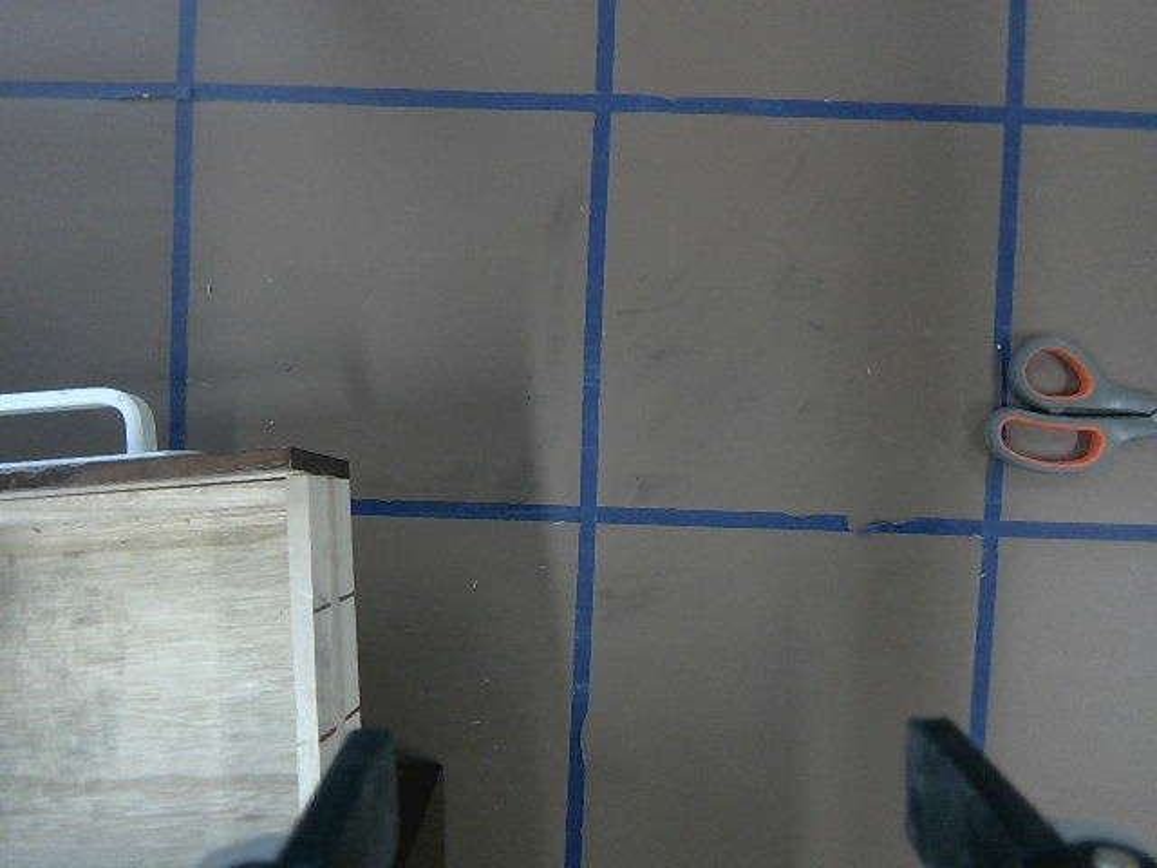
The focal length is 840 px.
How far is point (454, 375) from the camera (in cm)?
49.2
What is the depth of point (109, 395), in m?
0.359
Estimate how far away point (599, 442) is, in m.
0.494
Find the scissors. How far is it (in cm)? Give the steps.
Pixel: (1091, 411)
Endpoints: (1055, 473), (1095, 366)
Size in pixels = sqrt((1095 - 1055)**2 + (473 - 366)**2) = 114 px
Physical size ~ 6.6 cm
Depth = focal length * physical size / size in pixels = 840 * 6.6 / 114 = 48.6 cm
